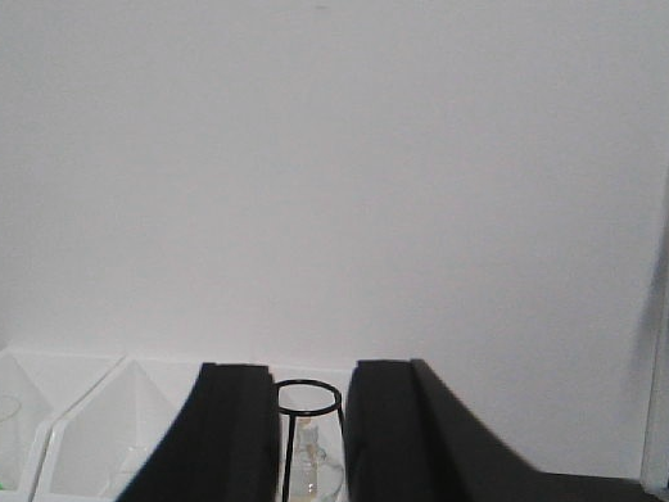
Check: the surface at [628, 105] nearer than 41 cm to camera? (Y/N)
N

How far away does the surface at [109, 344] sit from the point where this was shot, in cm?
The depth is 78.0 cm.

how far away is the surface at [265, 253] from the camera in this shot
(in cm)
I'd estimate 74.5 cm.

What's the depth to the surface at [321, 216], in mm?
That's 732 mm.

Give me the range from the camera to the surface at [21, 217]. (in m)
0.754 m from the camera.

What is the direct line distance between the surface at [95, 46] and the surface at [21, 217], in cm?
They're about 22.3 cm apart.

